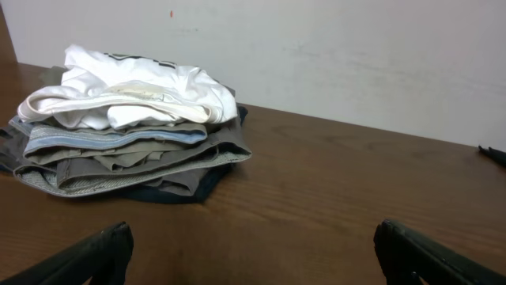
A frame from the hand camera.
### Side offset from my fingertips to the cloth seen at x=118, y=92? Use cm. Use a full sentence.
To line the gripper up with the cloth seen at x=118, y=92, it needs to move 16.2 cm left.

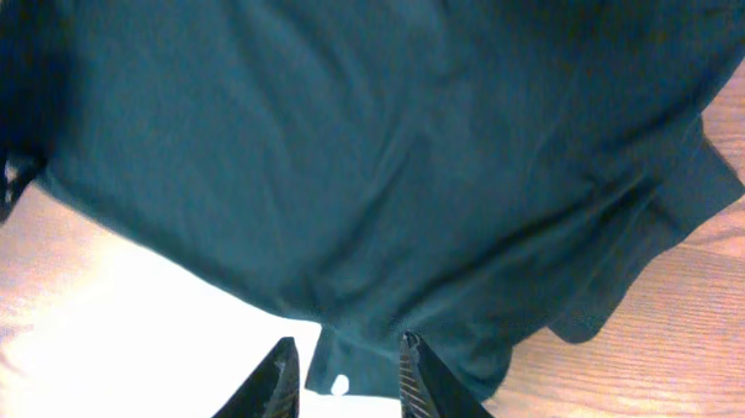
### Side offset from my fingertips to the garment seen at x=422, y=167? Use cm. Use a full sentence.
To line the gripper up with the garment seen at x=422, y=167, it needs to move 6.2 cm right.

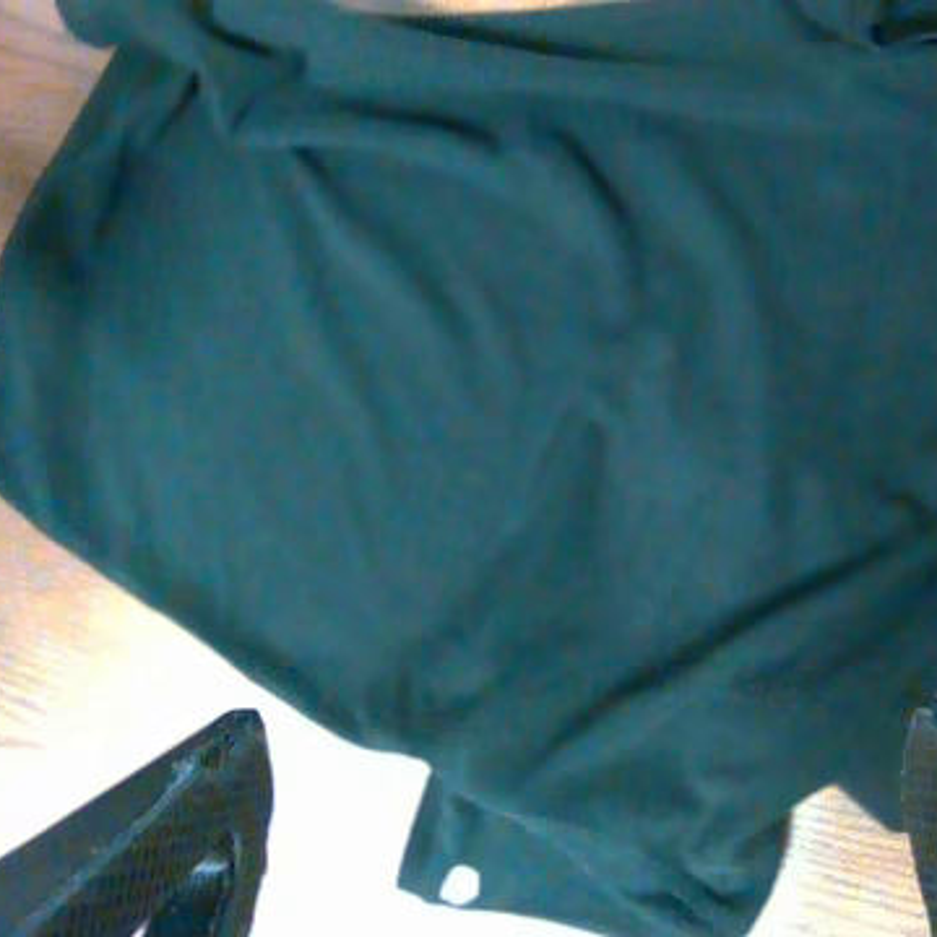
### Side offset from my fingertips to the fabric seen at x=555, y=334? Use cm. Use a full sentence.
To line the gripper up with the fabric seen at x=555, y=334, it needs to move 1.4 cm left.

